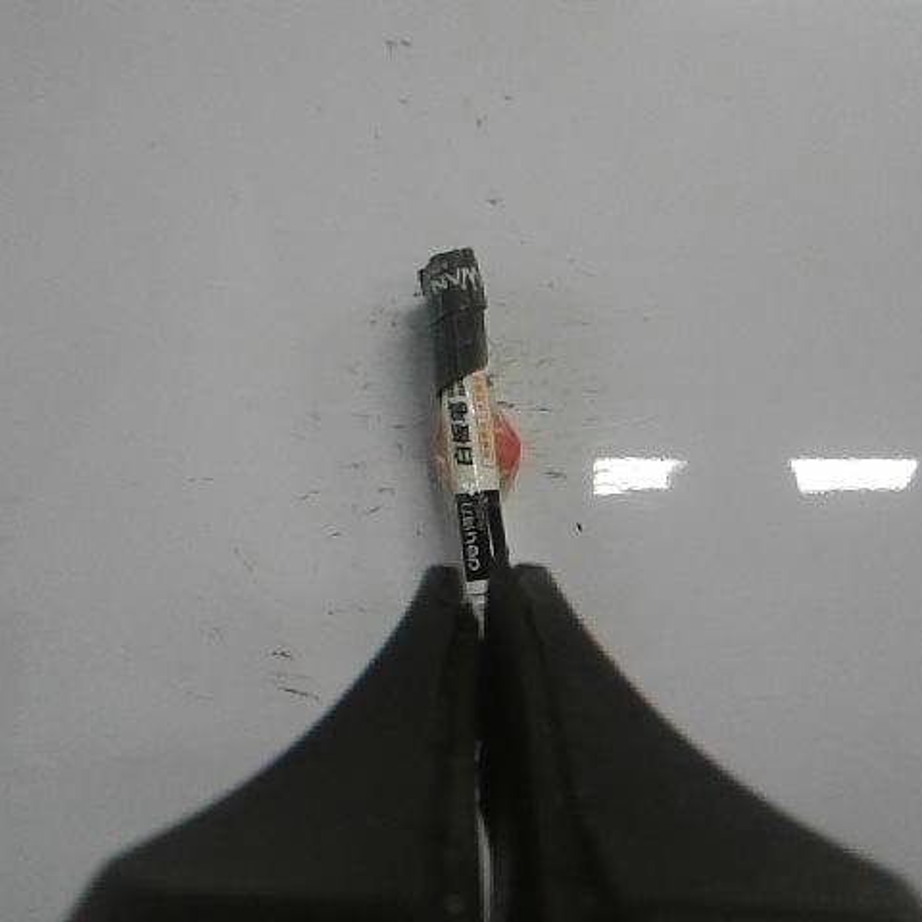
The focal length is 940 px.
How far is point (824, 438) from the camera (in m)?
0.32
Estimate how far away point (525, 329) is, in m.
0.33
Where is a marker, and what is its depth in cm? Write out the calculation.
Position in the image: (454, 289)
Edges: (443, 435), (494, 428)
Span in pixels = sqrt((494 - 443)**2 + (435 - 428)**2) = 51 px
Actual span ~ 1.7 cm
Distance from the camera = focal length * actual span / span in pixels = 940 * 1.7 / 51 = 31.3 cm
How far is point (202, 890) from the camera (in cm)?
5.1
